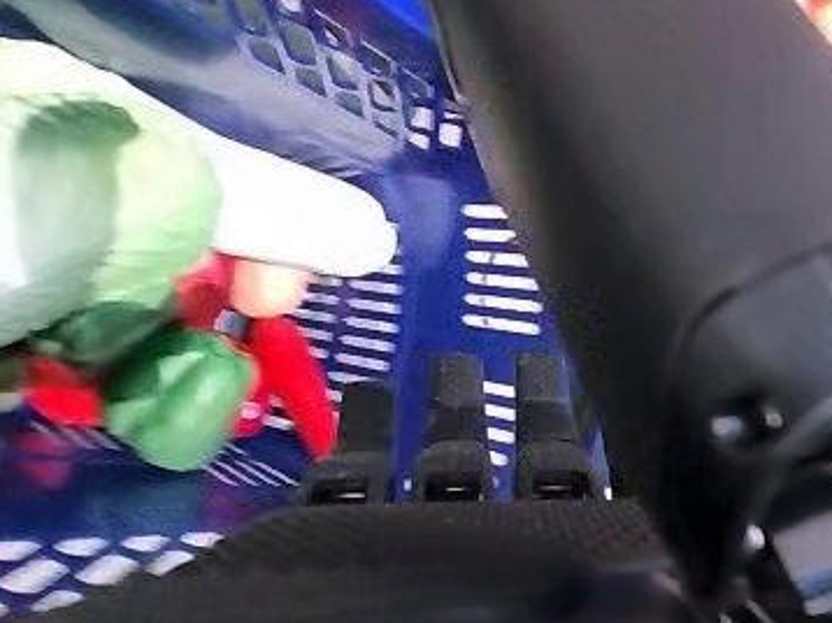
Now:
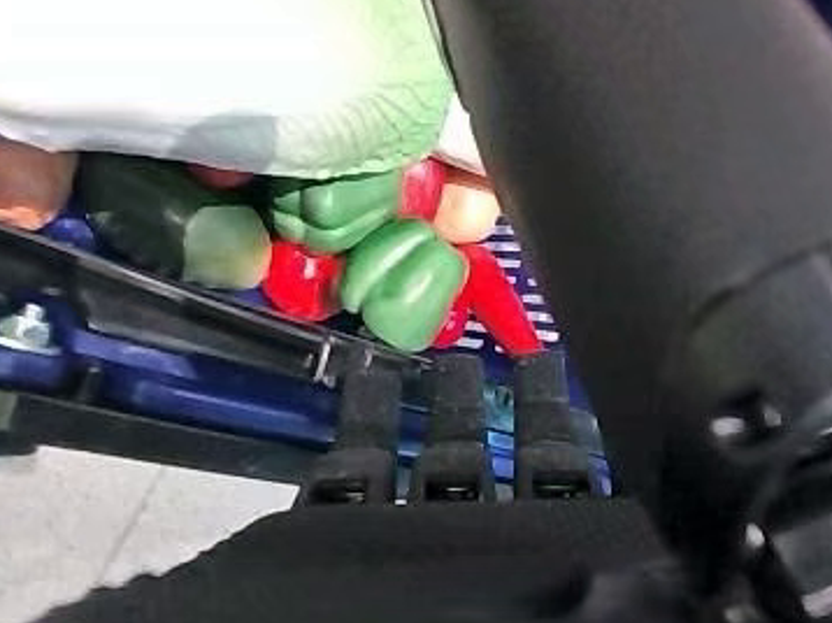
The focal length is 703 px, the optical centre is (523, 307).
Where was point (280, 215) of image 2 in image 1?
[29, 339]
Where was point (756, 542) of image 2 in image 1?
on the gripper
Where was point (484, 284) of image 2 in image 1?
[273, 383]
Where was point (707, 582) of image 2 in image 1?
on the gripper
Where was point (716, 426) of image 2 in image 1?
on the gripper
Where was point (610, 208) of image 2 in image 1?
on the gripper
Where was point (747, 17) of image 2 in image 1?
on the gripper
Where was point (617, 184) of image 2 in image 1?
on the gripper
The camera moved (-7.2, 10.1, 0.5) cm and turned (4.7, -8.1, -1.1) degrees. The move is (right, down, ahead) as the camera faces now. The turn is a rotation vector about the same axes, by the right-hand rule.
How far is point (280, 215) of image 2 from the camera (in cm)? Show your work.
Same point in image 1: (29, 339)
Lens distortion: small
Corrected for the turn = (29, 339) rotated by (-4.7, 8.1, 1.1) degrees = (161, 384)
Shift in y = 384 − 215 = 169 px
Pixels from centre = 384 − 307 = 77 px
Depth = (focal length × move down − pixels from centre × move ahead) / shift = (703 × 10.1 − 77 × 0.5) / 169 = (7100.3 − 38.5) / 169 = 7061.8 / 169 = 41.8 cm
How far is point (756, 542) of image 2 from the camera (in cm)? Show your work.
Same point in image 1: it moves with the camera, so can't triangulate
Estimated depth ≈ 5.8 cm
